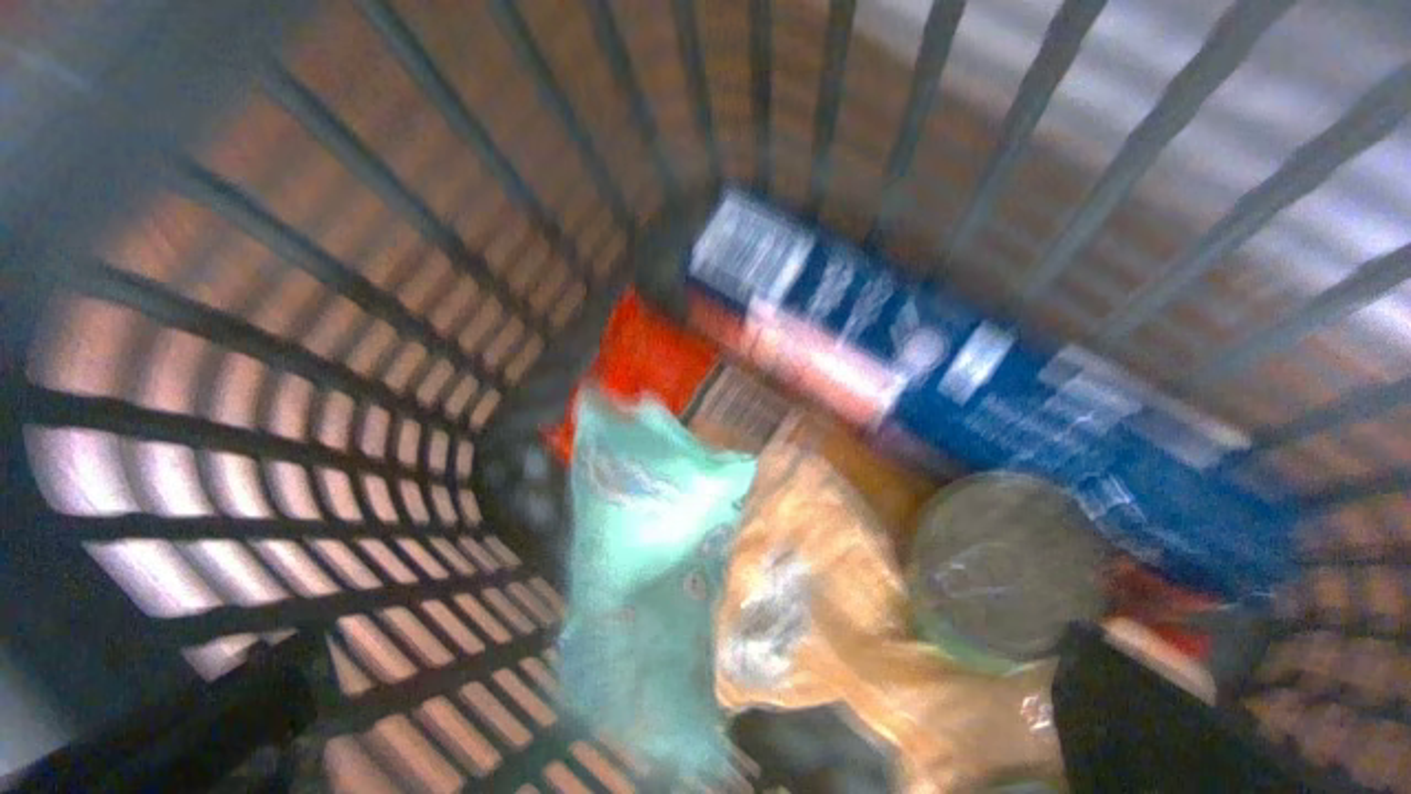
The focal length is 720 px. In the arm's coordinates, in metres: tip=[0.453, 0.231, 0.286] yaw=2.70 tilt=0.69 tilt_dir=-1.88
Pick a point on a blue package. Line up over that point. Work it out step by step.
Blue package: at (933, 373)
Going straight down, the gripper lands at: (755, 603)
Offset right in the picture ≈ 0.076 m
Offset up in the picture ≈ 0.094 m
Picture right, in the arm's axes = (cos(yaw), sin(yaw)) = (cos(2.70), sin(2.70)) = (-0.904, 0.427)
Picture up, in the arm's axes = (-sin(yaw), cos(yaw)) = (-0.427, -0.904)
Move = offset right × picture right + offset up × picture up = 0.076 × (-0.904, 0.427) + 0.094 × (-0.427, -0.904) = (-0.109, -0.053) m
New position = tip + move = (0.453, 0.231) + (-0.109, -0.053) = (0.344, 0.178) m
Distance to move = √((-0.109)² + (-0.053)²) = 0.121 m
Already lined up (within 0.02 m)? 0.121 ≥ 0.02, so no
